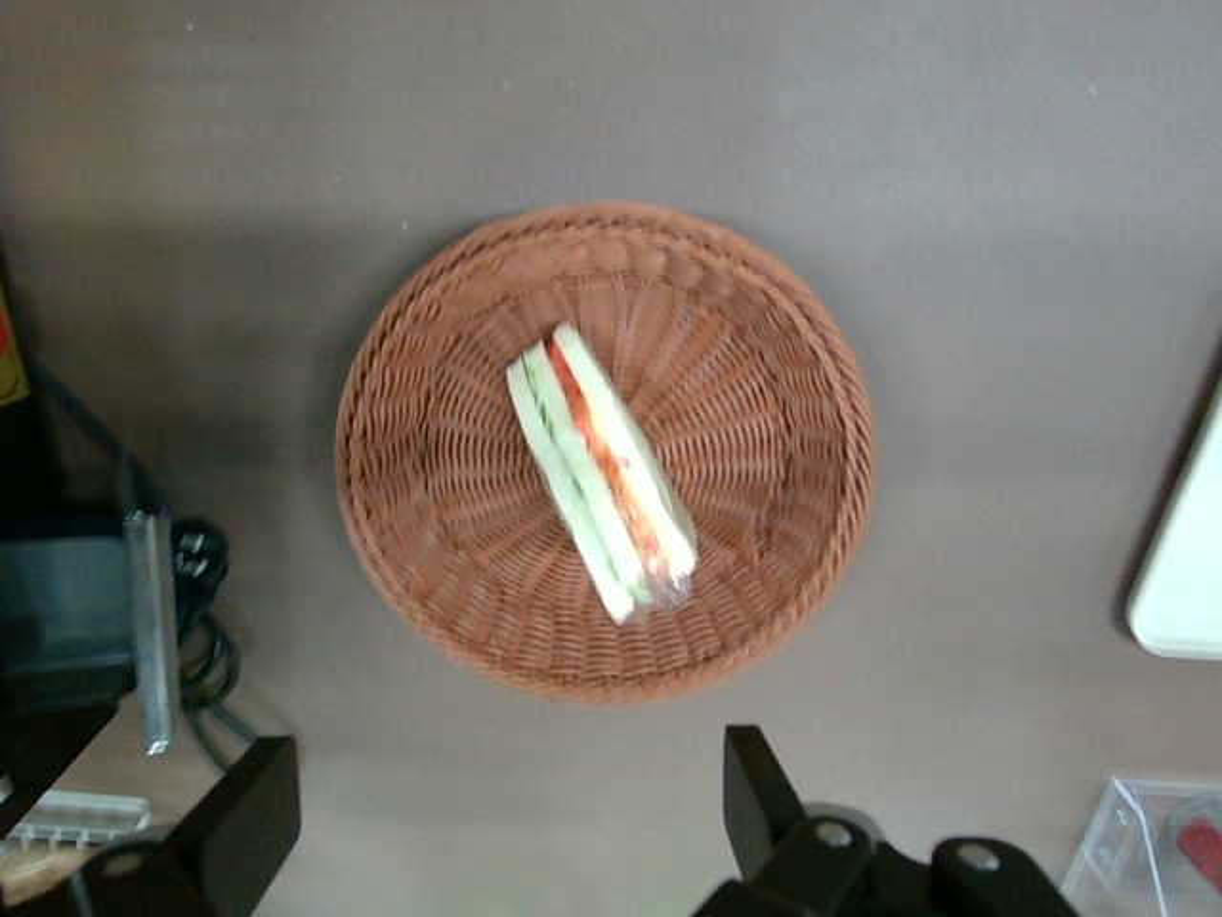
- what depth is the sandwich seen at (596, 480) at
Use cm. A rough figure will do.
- 36 cm
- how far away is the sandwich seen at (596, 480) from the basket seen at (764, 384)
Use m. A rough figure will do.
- 0.13 m
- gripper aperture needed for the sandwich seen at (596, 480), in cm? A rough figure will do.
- 5 cm
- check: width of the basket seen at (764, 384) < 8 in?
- No
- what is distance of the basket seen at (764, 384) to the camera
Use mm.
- 430 mm
